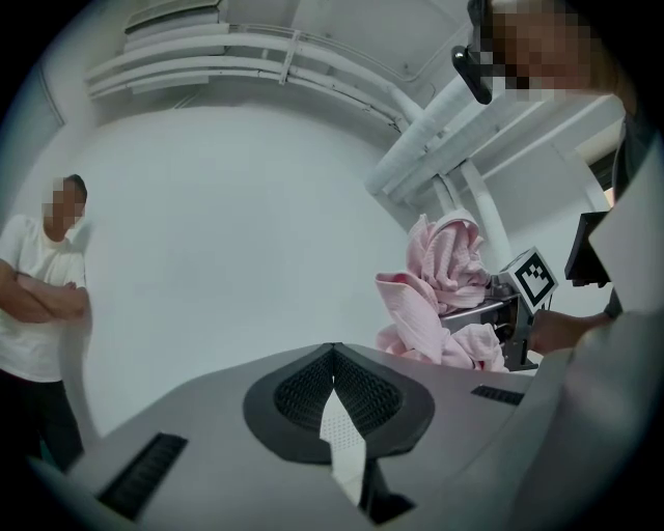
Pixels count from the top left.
the camera and the spot at pixel (224, 184) more than 30 cm apart? Yes
the camera and the point at (332, 347) more than 20 cm apart? No
the camera and the spot at pixel (224, 252) more than 100 cm apart? No
the camera and the spot at pixel (316, 378) more than 4 cm apart? Yes
the camera and the spot at pixel (314, 280) more than 25 cm apart? Yes
the camera and the spot at pixel (467, 187) more than 30 cm apart? Yes
